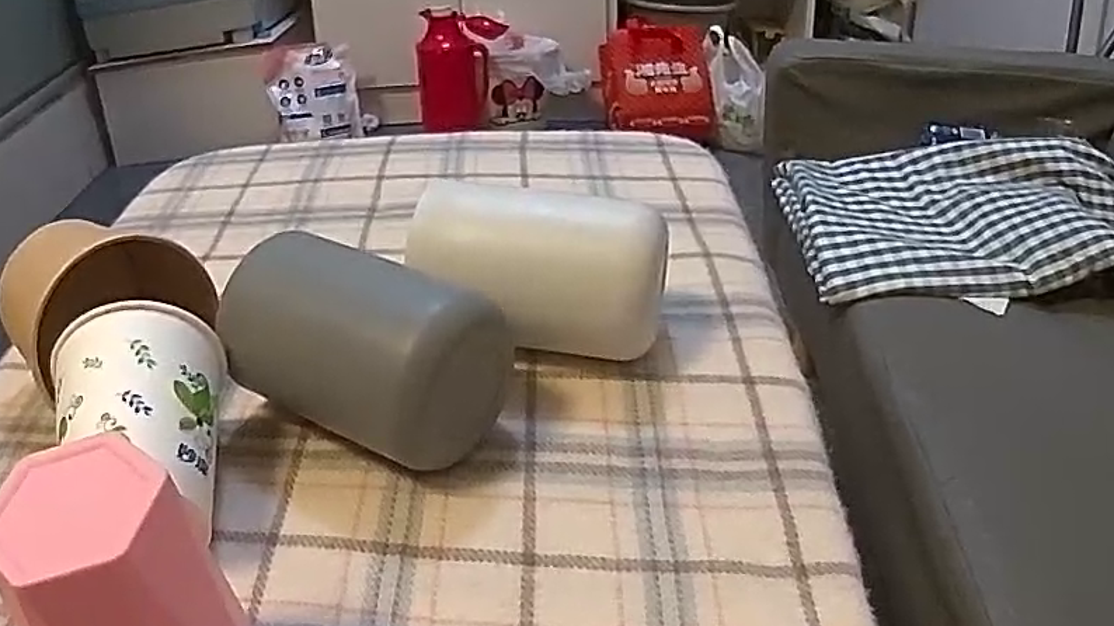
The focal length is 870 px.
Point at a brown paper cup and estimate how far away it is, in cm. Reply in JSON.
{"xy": [83, 291], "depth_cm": 31.7}
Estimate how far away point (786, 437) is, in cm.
33.1
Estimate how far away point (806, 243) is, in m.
0.85
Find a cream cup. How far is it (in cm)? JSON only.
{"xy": [538, 263], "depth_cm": 34.1}
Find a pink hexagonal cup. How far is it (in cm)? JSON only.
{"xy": [128, 625], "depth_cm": 18.7}
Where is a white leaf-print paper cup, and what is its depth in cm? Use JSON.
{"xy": [143, 389], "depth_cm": 28.4}
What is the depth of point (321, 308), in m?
0.31
